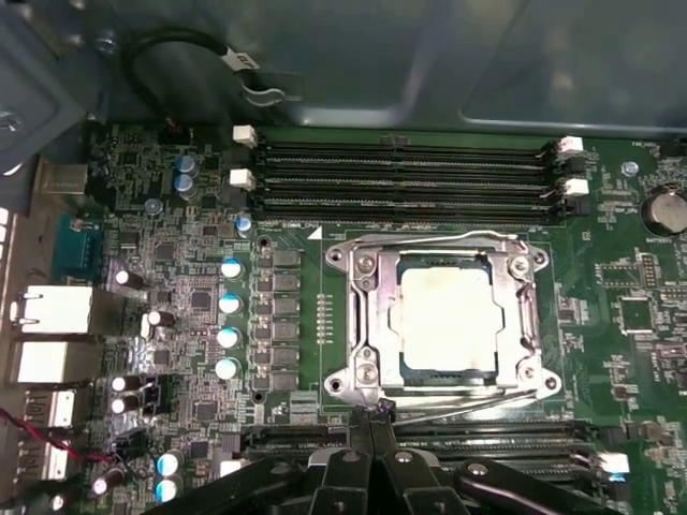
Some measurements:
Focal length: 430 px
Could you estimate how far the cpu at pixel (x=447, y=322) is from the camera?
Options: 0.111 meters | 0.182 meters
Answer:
0.182 meters
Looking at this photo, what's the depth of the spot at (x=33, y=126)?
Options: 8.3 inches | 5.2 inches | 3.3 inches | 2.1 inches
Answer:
5.2 inches
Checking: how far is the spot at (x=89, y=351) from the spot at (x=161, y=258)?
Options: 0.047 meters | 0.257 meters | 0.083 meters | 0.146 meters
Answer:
0.047 meters
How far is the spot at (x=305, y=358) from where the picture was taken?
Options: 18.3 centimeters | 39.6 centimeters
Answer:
18.3 centimeters
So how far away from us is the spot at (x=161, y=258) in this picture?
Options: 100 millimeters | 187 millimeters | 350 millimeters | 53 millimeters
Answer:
187 millimeters
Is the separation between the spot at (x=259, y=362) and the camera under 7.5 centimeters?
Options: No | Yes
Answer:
No
